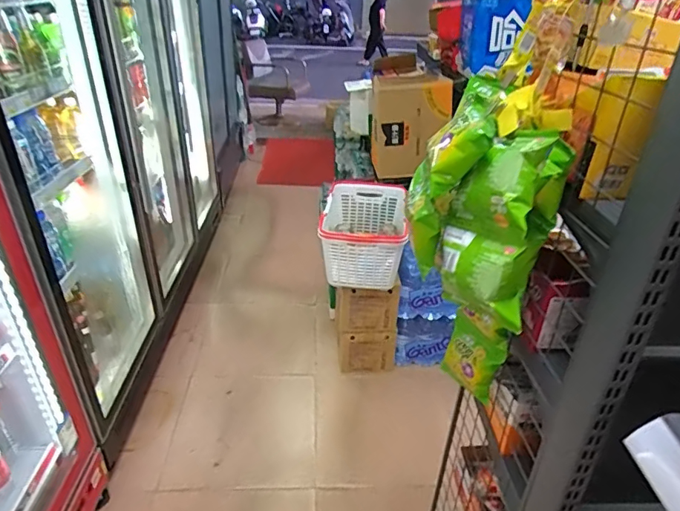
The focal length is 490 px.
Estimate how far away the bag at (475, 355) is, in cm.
84.3
